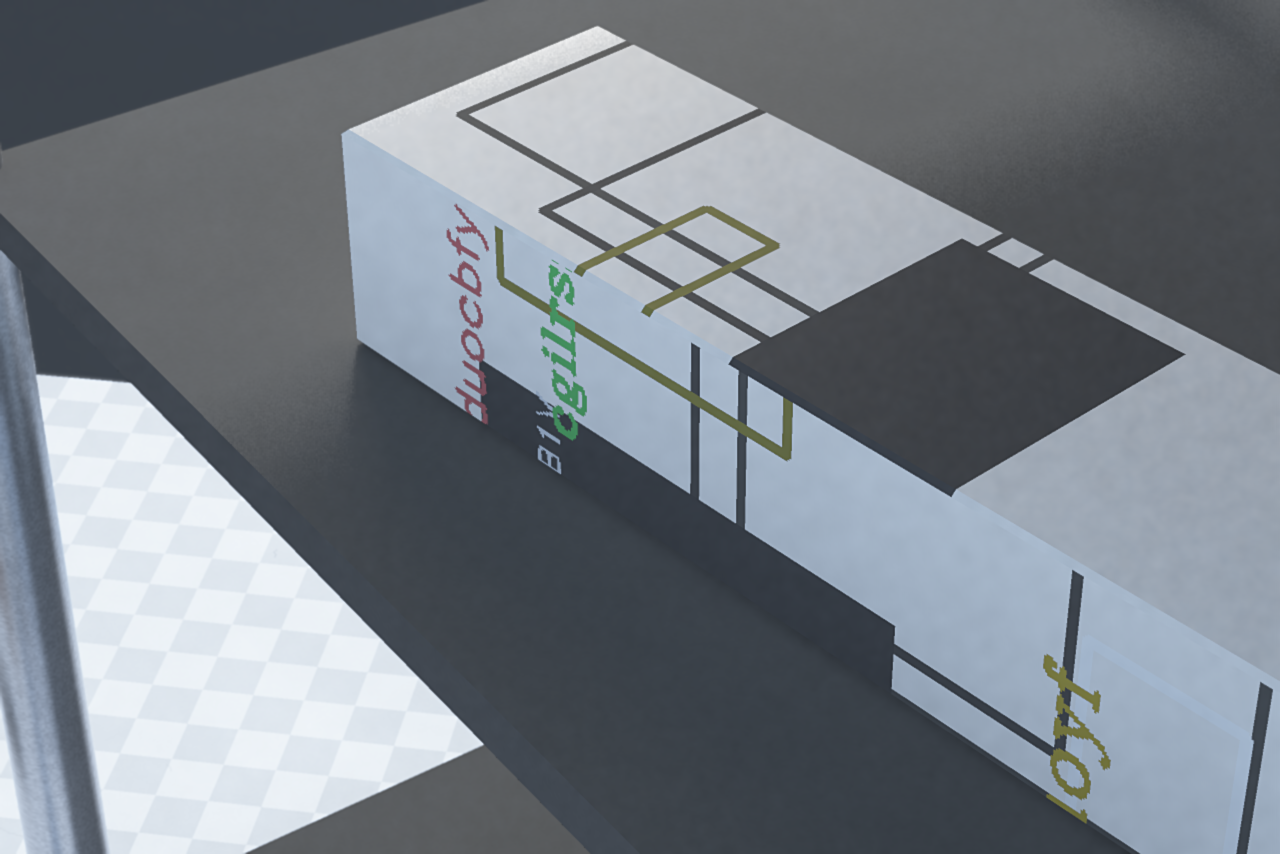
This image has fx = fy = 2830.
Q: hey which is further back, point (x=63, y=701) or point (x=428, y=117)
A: point (x=63, y=701)
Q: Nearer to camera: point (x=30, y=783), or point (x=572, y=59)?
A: point (x=572, y=59)
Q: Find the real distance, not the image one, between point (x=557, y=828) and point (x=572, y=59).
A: 22.7 centimetres
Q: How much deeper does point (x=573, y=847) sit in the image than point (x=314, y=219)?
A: 13.7 centimetres
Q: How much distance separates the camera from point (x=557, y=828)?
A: 60.8 centimetres
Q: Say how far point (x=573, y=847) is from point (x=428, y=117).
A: 23.1 centimetres
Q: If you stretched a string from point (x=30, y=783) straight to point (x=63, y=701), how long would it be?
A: 2.1 centimetres
